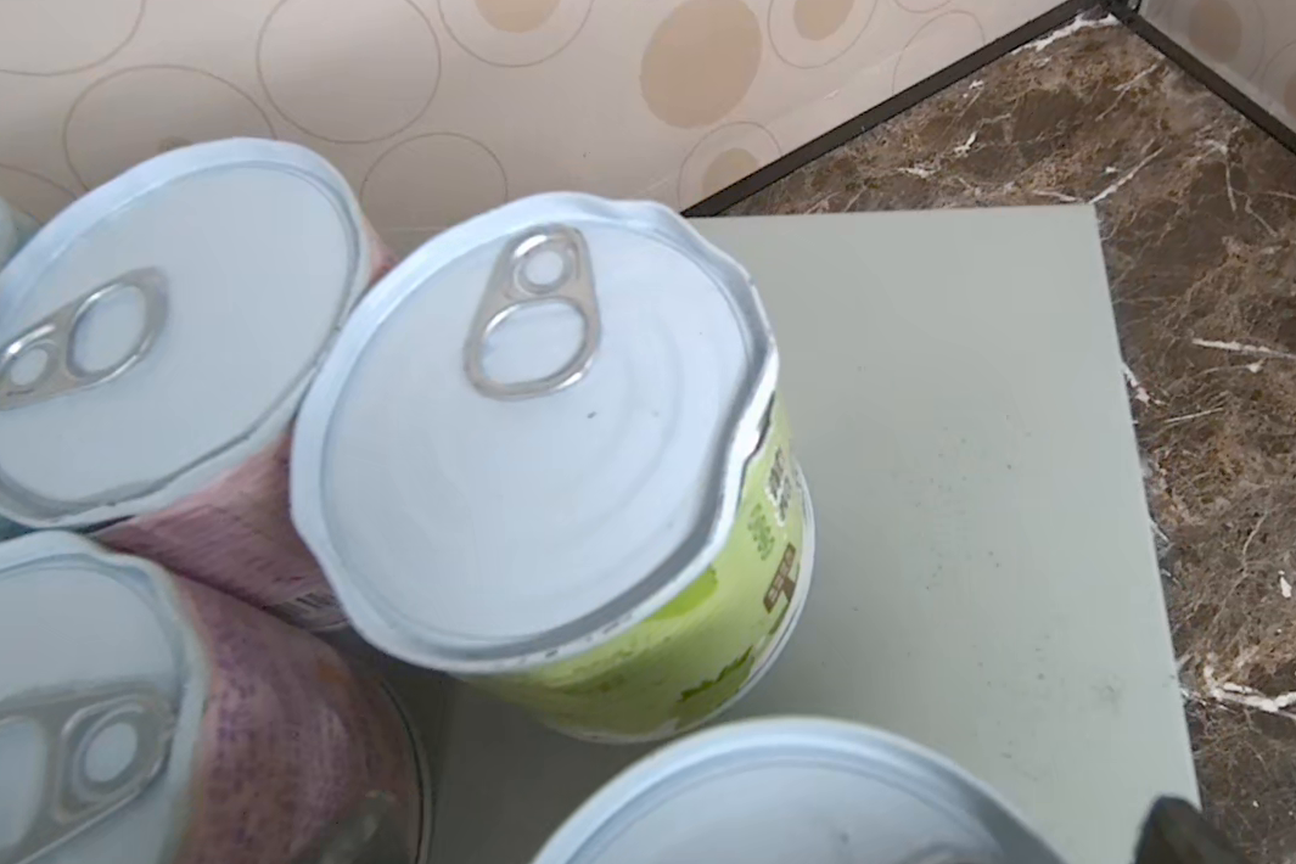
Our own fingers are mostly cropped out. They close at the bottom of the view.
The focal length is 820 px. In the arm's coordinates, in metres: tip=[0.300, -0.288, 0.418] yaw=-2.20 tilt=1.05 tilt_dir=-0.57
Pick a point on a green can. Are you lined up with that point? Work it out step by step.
Green can: at (546, 475)
Where the gripper would land if lowered straight down: (761, 855)
Error right in the picture ~ -0.030 m
Error up in the picture ~ 0.046 m
Picture right, in the arm's axes = (cos(yaw), sin(yaw)) = (cos(-2.20), sin(-2.20)) = (-0.589, -0.808)
Picture up, in the arm's axes = (-sin(yaw), cos(yaw)) = (0.808, -0.589)
Move = error right * picture right + error up * picture up = -0.030 * (-0.589, -0.808) + 0.046 * (0.808, -0.589) = (0.055, -0.003) m
New position = tip + move = (0.300, -0.288) + (0.055, -0.003) = (0.355, -0.291) m
Length of the move = sqrt(0.055**2 + (-0.003)**2) = 0.055 m
Lined up (within 0.02 m)? 0.055 >= 0.02, so no
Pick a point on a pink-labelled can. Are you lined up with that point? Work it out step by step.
Pink-labelled can: at (157, 327)
Where the gripper would land if lowered straight down: (761, 855)
Error right in the picture ~ -0.104 m
Error up in the picture ~ 0.079 m
Picture right, in the arm's axes = (cos(yaw), sin(yaw)) = (cos(-2.20), sin(-2.20)) = (-0.589, -0.808)
Picture up, in the arm's axes = (-sin(yaw), cos(yaw)) = (0.808, -0.589)
Move = error right * picture right + error up * picture up = -0.104 * (-0.589, -0.808) + 0.079 * (0.808, -0.589) = (0.125, 0.038) m
New position = tip + move = (0.300, -0.288) + (0.125, 0.038) = (0.425, -0.250) m
Length of the move = sqrt(0.125**2 + 0.038**2) = 0.131 m
Lined up (within 0.02 m)? 0.131 >= 0.02, so no
